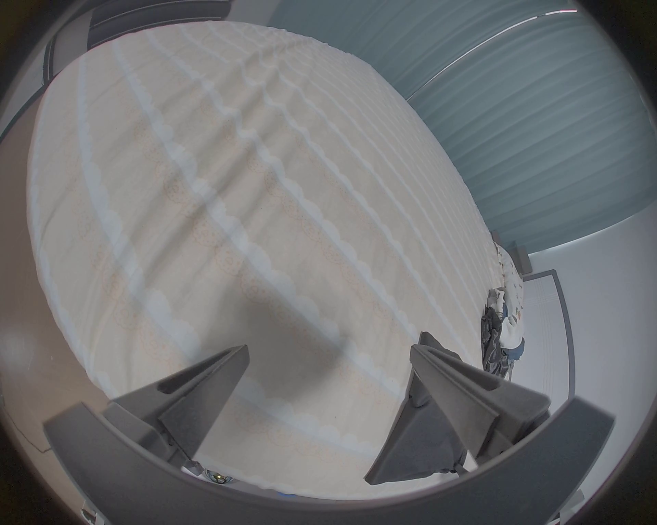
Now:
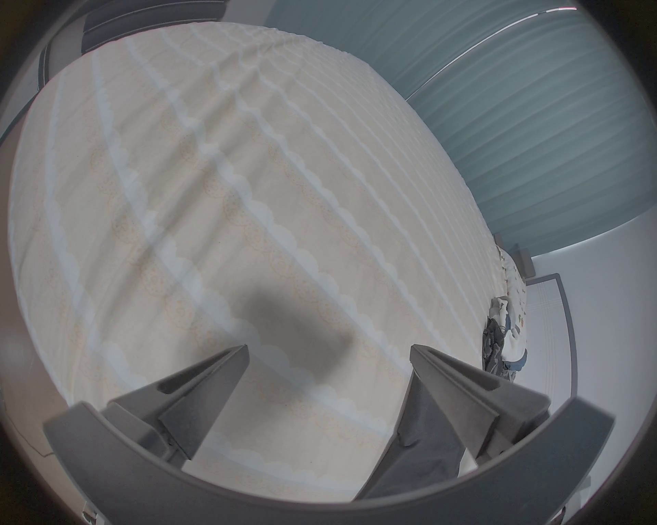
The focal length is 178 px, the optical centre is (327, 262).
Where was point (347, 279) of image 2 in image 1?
[363, 248]
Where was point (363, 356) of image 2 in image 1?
[378, 316]
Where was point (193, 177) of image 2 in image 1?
[237, 154]
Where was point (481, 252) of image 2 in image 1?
[478, 245]
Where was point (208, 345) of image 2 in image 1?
[251, 291]
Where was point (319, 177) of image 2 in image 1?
[337, 165]
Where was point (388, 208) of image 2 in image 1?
[393, 195]
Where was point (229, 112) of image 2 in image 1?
[260, 105]
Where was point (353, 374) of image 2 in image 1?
[370, 331]
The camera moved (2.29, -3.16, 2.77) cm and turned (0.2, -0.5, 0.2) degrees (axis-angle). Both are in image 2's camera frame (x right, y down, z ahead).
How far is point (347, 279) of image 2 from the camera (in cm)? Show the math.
Same point in image 1: (363, 248)
Lens distortion: small
With the camera's turn undone = (363, 248) rotated by (-0.2, 0.5, -0.2) degrees = (365, 248)
Parallax in y = 248 - 279 = -31 px
Pixels from centre = 248 - 262 = -14 px
Depth = (focal length × move down - pixels from centre × move ahead) / parallax = (178 × (-3.16) - (-14) × 2.77) / (-31) = (-562.48 - (-38.78)) / (-31) = -523.7 / (-31) = 16.9 cm
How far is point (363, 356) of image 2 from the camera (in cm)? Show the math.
Same point in image 1: (378, 316)
Lens distortion: too large to triangulate
Depth ≈ 16.0 cm
